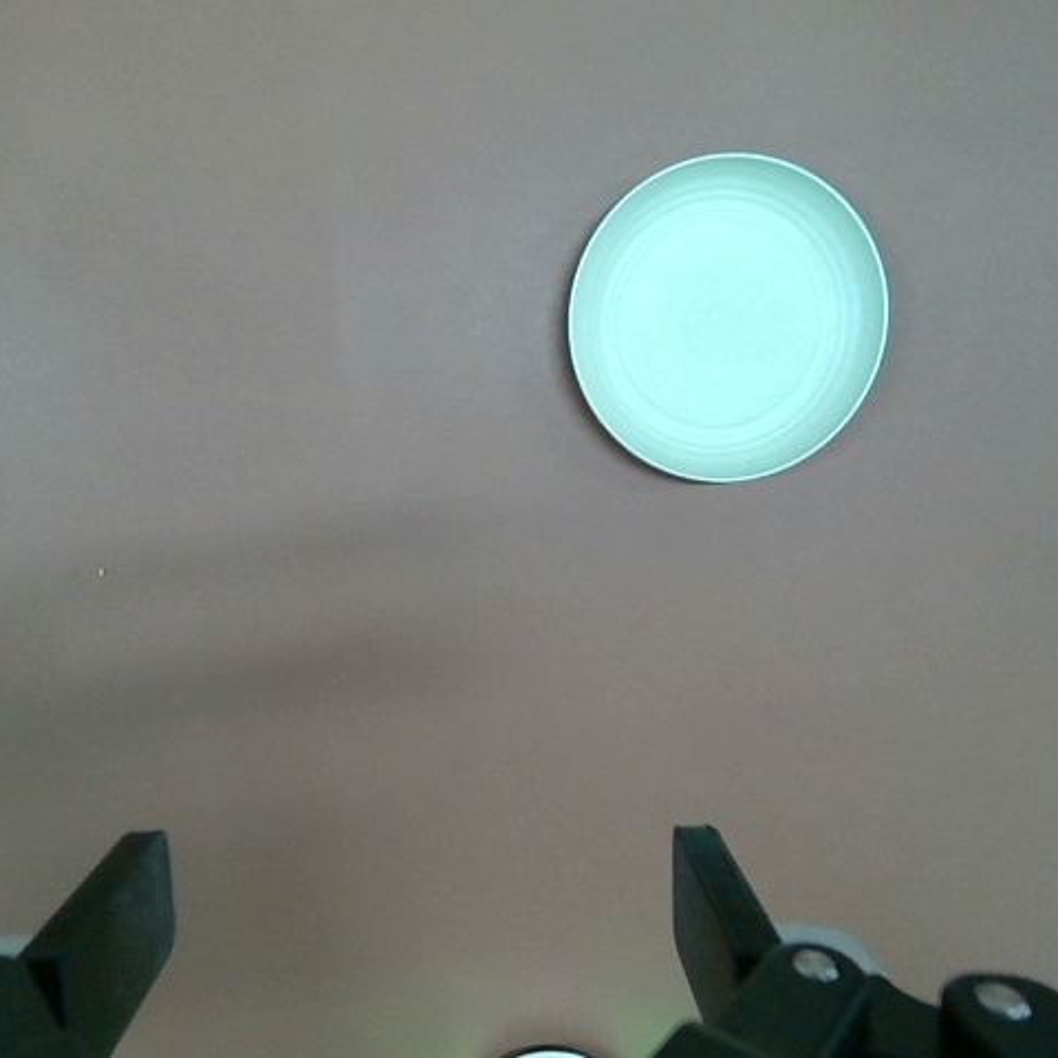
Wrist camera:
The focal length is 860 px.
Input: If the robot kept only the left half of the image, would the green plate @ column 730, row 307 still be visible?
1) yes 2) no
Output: 2) no
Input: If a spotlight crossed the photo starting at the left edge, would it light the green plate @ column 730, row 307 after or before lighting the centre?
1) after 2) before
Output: 1) after
